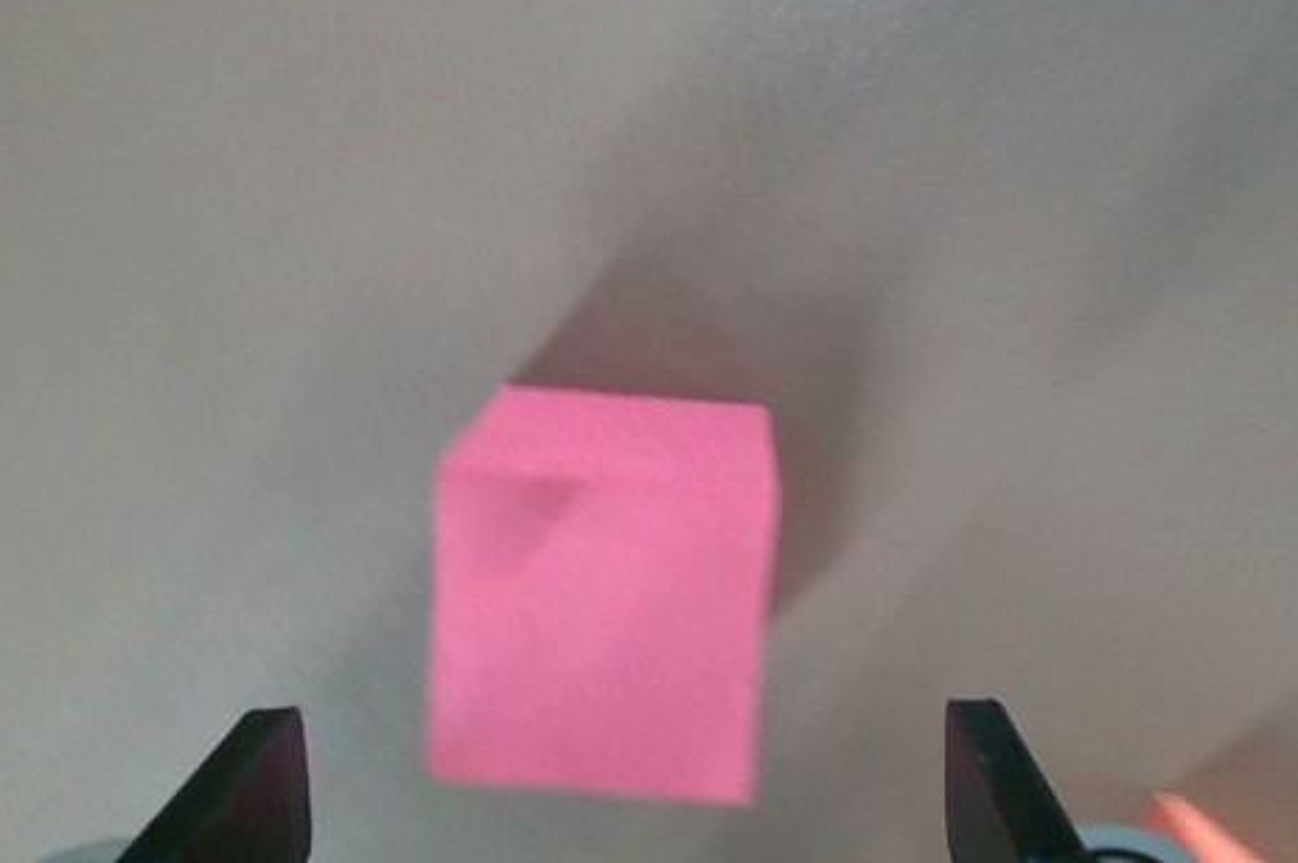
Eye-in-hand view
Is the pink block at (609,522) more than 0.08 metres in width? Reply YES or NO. NO
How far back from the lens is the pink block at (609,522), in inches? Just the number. 7.3
